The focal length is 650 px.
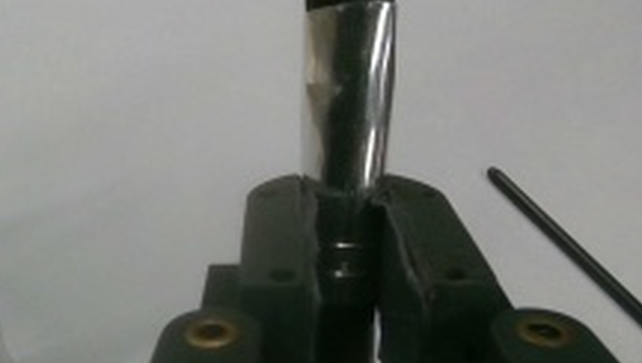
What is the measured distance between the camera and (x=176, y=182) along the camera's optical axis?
0.241 meters

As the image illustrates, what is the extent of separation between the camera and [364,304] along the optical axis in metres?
0.088

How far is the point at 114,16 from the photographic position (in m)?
0.294

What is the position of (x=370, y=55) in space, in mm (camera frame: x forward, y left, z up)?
(82, -6, 16)

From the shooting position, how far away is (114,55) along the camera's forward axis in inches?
10.90

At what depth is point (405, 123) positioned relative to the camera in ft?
0.960

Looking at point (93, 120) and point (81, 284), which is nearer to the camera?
point (81, 284)

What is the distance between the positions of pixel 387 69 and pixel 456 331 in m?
0.034

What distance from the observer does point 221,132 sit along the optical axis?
263mm

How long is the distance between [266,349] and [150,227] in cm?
16.2

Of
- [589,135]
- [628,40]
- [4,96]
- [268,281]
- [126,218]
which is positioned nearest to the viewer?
[268,281]

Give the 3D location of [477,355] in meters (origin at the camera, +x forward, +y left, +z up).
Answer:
(0.074, -0.018, -0.020)

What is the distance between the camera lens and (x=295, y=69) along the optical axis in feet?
0.981

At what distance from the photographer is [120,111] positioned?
257mm

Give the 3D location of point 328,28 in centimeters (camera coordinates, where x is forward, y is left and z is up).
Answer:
(8.2, -0.1, 1.9)

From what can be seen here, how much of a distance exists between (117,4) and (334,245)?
0.823 ft

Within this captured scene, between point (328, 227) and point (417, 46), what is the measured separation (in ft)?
0.854

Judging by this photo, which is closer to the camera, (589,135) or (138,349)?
(138,349)

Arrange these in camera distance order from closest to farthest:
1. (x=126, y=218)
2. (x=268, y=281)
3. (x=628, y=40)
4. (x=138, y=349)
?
(x=268, y=281) → (x=138, y=349) → (x=126, y=218) → (x=628, y=40)

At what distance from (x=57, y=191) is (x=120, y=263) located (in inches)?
1.49

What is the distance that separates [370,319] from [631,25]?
369 mm

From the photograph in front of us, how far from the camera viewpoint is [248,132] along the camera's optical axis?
0.874ft

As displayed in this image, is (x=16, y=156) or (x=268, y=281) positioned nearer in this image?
(x=268, y=281)
